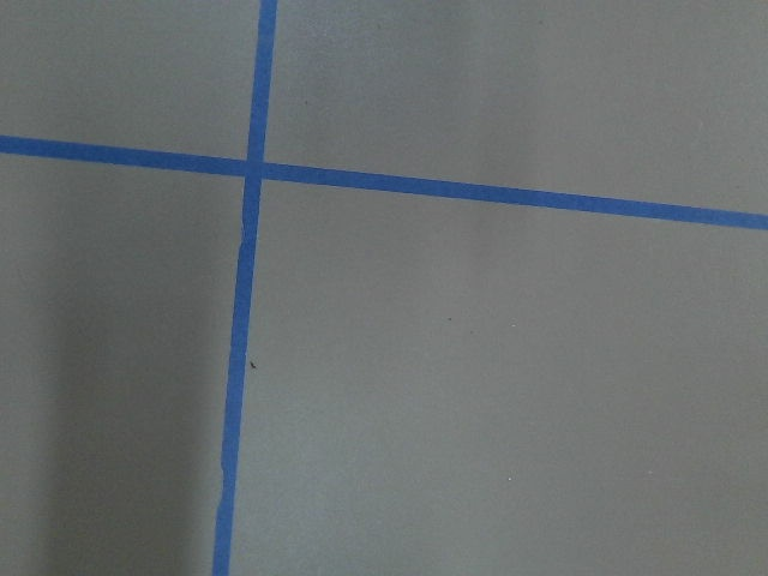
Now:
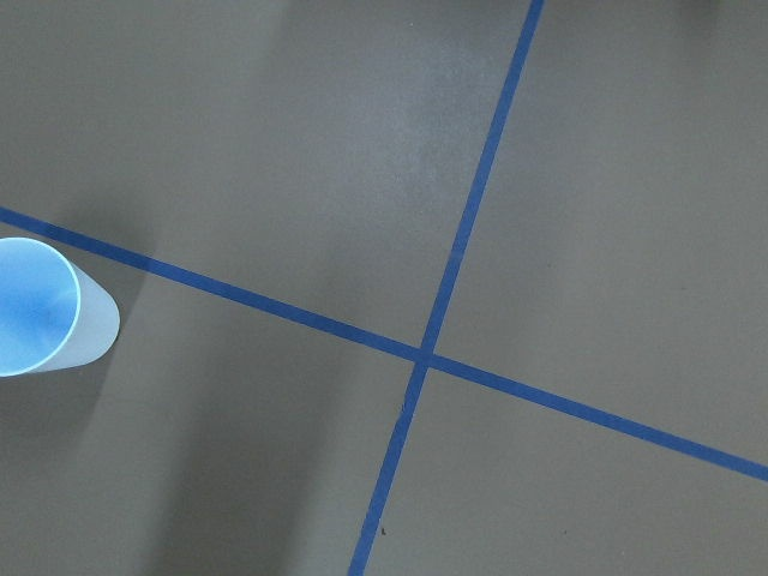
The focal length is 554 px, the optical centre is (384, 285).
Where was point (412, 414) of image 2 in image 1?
[255, 235]
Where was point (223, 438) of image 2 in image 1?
[44, 309]
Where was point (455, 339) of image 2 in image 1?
[286, 138]
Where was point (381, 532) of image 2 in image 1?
[250, 366]
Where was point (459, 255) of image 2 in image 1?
[268, 36]
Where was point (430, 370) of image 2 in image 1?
[264, 181]
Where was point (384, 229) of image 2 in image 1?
[169, 23]
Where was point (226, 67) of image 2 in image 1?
out of view
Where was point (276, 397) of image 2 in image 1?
[92, 251]
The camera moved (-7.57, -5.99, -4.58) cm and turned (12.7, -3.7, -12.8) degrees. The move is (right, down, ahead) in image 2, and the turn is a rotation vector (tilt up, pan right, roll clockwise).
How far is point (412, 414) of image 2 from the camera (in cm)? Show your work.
Same point in image 1: (255, 235)
Lens distortion: small
Corrected for the turn = (255, 235) rotated by (-12.7, 3.7, 12.8) degrees = (293, 334)
Parallax in x = 293 - 412 = -119 px
Pixels from centre = 293 - 384 = -91 px
Depth = (focal length × move right - pixels from centre × move ahead) / parallax = (554 × (-7.57) - (-91) × (-4.58)) / (-119) = (-4193.78 - 416.78) / (-119) = -4610.56 / (-119) = 38.7 cm
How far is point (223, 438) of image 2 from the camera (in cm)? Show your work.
Same point in image 1: (44, 309)
Lens distortion: small
Corrected for the turn = (44, 309) rotated by (-12.7, 3.7, 12.8) degrees = (75, 359)
Parallax in x = 75 - 223 = -148 px
Pixels from centre = 75 - 384 = -309 px
Depth = (focal length × move right - pixels from centre × move ahead) / parallax = (554 × (-7.57) - (-309) × (-4.58)) / (-148) = (-4193.78 - 1415.22) / (-148) = -5609 / (-148) = 37.9 cm
